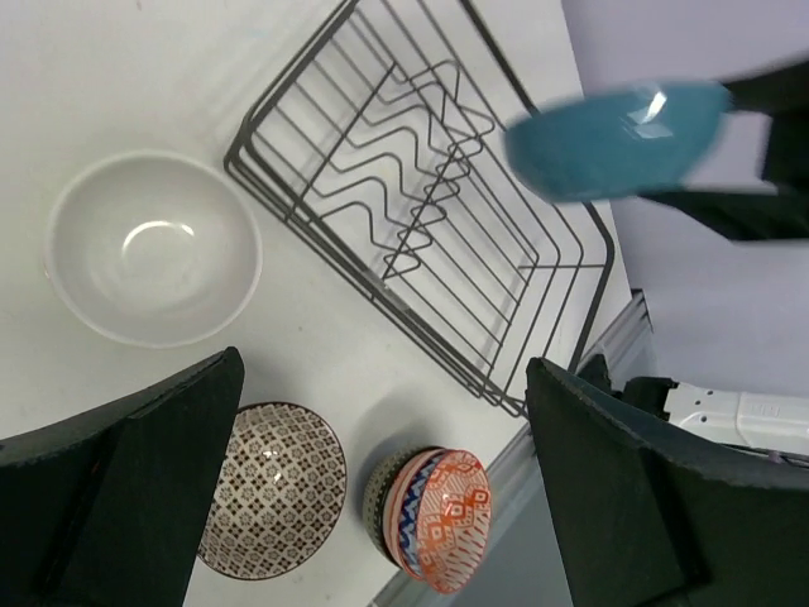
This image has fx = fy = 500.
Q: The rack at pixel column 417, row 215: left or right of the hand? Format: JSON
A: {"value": "right"}
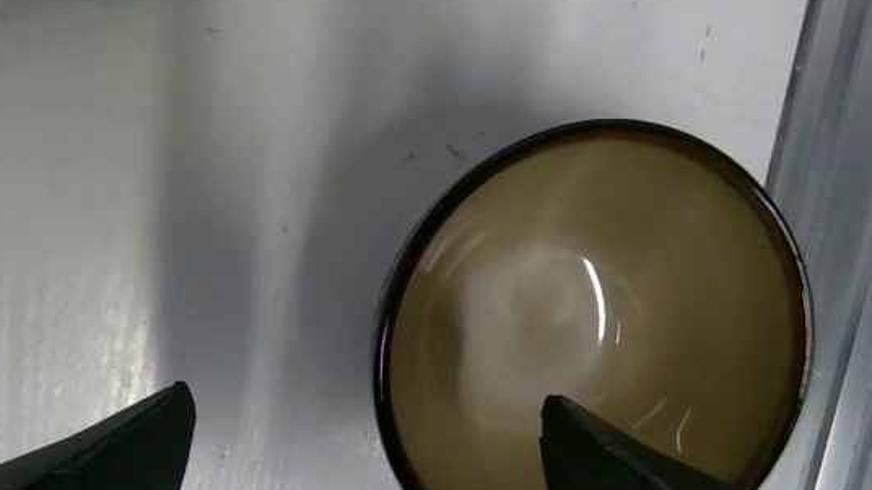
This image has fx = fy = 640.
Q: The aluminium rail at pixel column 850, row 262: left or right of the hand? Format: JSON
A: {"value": "right"}
